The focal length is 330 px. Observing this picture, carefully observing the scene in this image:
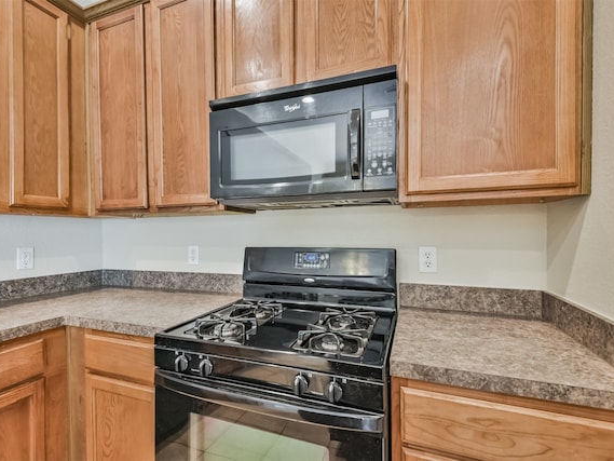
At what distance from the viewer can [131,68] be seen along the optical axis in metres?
1.64

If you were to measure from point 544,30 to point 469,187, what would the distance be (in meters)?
0.50

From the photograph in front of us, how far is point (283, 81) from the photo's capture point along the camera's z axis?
1355mm

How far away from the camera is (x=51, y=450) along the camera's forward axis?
133 cm

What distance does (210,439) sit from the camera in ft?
3.46

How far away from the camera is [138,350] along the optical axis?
1.24 m

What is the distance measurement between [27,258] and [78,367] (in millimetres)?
778

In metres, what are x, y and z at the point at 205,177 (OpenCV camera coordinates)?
(-0.47, -0.25, 1.51)

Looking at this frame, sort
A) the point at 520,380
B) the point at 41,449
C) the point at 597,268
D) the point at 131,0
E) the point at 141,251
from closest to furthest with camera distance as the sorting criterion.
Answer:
the point at 520,380 → the point at 597,268 → the point at 41,449 → the point at 131,0 → the point at 141,251

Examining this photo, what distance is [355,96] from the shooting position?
1.16 metres

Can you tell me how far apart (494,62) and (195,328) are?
135 centimetres

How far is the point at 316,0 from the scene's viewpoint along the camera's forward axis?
1.30m

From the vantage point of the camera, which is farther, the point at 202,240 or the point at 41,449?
the point at 202,240

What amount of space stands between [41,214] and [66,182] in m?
0.20

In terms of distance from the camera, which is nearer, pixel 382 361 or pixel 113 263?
pixel 382 361

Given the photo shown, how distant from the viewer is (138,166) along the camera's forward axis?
1.63 m

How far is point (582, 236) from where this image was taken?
1048 mm

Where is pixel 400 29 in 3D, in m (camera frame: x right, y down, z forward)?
(0.33, -0.71, 1.16)

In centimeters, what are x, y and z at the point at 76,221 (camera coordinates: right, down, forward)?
(-144, -5, 199)

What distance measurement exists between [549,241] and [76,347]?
198cm

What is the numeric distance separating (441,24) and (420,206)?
2.11 feet

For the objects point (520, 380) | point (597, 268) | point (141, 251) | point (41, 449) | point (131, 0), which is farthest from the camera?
point (141, 251)
